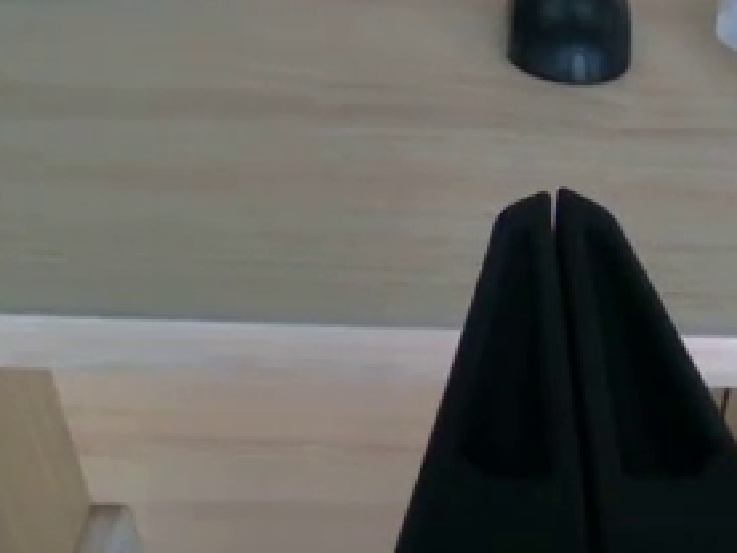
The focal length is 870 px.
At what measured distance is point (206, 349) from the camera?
23.0cm

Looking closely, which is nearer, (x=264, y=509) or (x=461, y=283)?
(x=461, y=283)

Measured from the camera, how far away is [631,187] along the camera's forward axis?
0.276 metres

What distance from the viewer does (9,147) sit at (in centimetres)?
30.1

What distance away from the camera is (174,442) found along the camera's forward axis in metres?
0.981

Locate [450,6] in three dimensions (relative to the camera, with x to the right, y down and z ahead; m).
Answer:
(0.038, -0.124, 0.395)

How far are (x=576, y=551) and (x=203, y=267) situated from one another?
191 millimetres

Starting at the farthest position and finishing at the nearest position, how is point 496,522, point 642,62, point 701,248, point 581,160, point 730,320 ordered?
point 642,62
point 581,160
point 701,248
point 730,320
point 496,522

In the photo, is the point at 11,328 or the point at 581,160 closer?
the point at 11,328

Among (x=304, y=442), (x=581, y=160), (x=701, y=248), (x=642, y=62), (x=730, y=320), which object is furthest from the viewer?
(x=304, y=442)

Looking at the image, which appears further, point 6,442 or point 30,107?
point 6,442

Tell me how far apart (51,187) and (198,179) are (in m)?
0.043

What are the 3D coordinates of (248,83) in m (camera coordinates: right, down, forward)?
(-0.045, -0.073, 0.337)

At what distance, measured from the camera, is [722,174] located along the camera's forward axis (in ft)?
0.928

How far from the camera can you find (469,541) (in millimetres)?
69

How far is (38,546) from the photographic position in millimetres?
918

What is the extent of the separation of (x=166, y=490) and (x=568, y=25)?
83.2 cm

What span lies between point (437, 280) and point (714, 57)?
0.646 feet

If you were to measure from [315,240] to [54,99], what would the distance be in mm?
130

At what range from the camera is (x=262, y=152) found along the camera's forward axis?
0.973 feet

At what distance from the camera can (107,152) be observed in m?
0.299

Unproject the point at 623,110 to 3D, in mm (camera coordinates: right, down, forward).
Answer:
(96, -63, 318)

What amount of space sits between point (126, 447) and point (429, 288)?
82.3 cm
